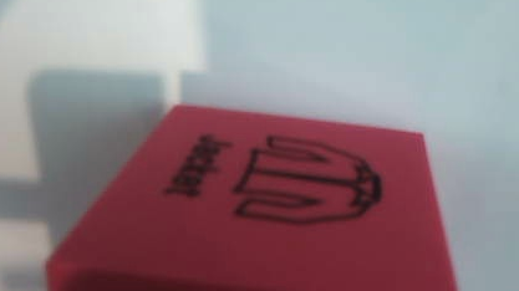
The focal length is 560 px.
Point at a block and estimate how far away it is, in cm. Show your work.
Location: (260, 258)
Endpoints: (55, 253), (448, 253)
Apparent size = 448 - 55 = 393 px
Actual size ~ 5.3 cm
Distance from the camera = focal length * actual size / apparent size = 560 * 5.3 / 393 = 7.6 cm
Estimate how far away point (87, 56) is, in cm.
12.1
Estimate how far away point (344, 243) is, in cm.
8.0
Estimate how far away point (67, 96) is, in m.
0.124
